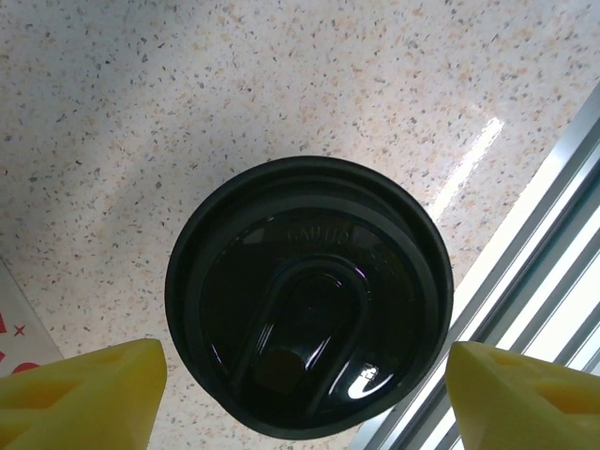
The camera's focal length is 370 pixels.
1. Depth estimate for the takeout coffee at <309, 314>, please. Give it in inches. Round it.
It's about 4 in away.
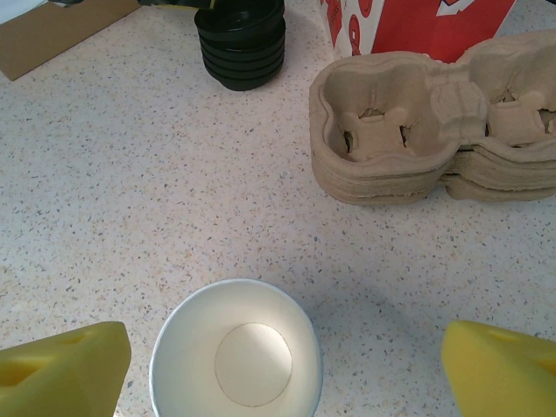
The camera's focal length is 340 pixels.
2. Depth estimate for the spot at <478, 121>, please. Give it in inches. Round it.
It's about 9 in away.
